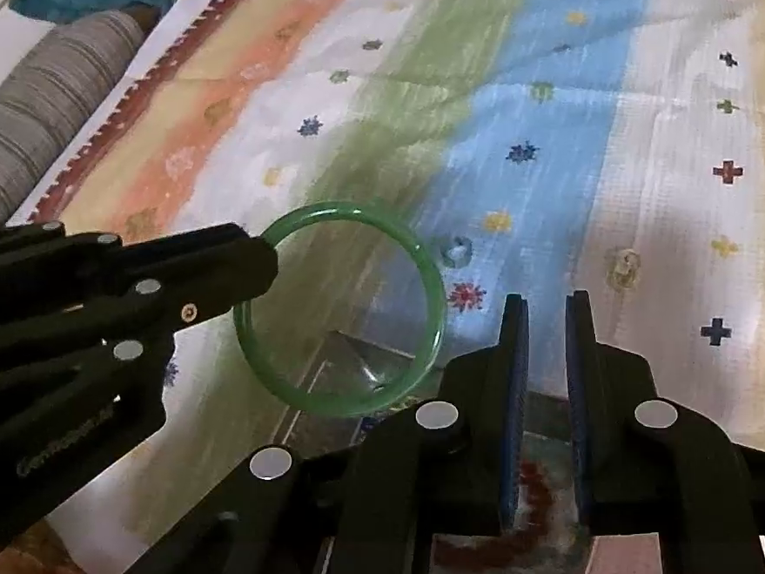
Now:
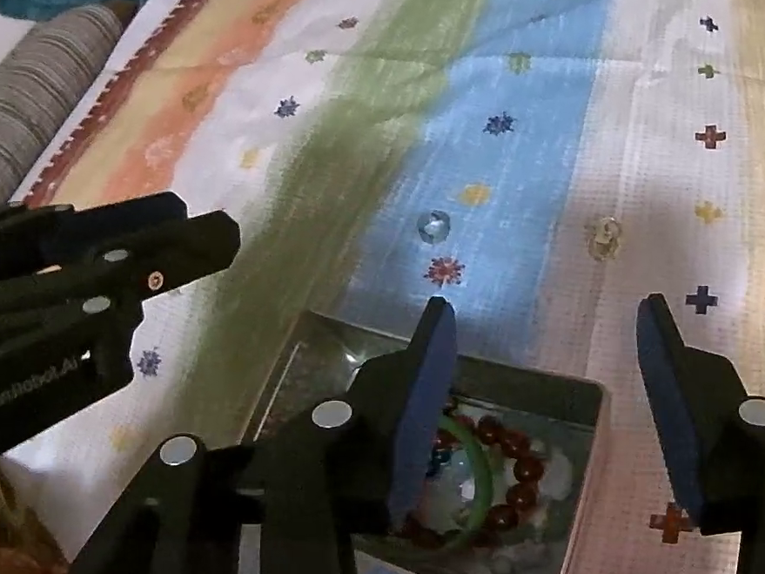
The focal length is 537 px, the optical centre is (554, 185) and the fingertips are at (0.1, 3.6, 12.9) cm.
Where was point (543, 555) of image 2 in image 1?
out of view
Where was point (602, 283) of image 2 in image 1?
[620, 313]
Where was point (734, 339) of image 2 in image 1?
[746, 370]
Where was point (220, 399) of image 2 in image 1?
[240, 413]
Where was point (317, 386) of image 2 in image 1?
[340, 403]
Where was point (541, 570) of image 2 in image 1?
out of view
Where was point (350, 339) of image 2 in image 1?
[373, 359]
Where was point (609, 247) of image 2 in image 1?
[628, 278]
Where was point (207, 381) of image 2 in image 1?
[227, 395]
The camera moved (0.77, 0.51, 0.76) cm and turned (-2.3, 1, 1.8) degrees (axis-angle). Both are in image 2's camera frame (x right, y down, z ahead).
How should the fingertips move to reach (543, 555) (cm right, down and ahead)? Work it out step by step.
Match in image 1: out of view, so can't triangulate
Depth by eye ≈ 19.5 cm
Right of the camera ≈ -0.5 cm
Down from the camera ≈ 16.2 cm
From the fingertips = (right, down, depth) - fingertips = (-0.5, 16.2, 19.5) - (0.1, 3.6, 12.9) = (-0.6, 12.6, 6.6) cm
Between the fingers? no
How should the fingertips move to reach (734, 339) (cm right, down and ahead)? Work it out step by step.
Match in image 1: (746, 370)
Lens distortion: too large to triangulate
Depth by eye ≈ 25.5 cm
Right of the camera ≈ 9.1 cm
Down from the camera ≈ 7.8 cm
From the fingertips = (right, down, depth) - fingertips = (9.1, 7.8, 25.5) - (0.1, 3.6, 12.9) = (9.0, 4.2, 12.6) cm
Between the fingers? no
